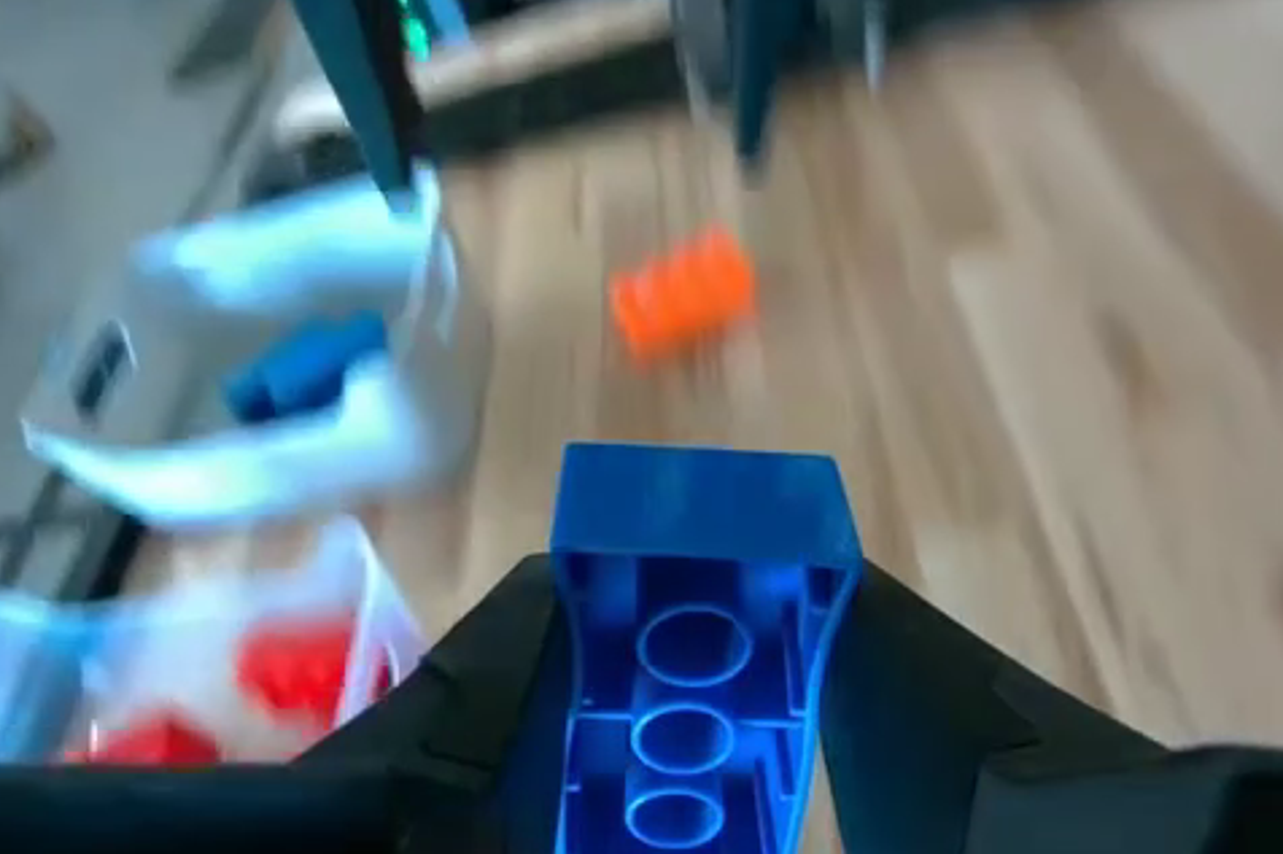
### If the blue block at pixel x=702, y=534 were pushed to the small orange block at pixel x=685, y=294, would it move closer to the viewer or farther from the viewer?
farther

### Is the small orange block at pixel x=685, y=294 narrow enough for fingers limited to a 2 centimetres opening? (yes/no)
no

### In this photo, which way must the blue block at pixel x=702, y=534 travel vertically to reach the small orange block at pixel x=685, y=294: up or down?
up

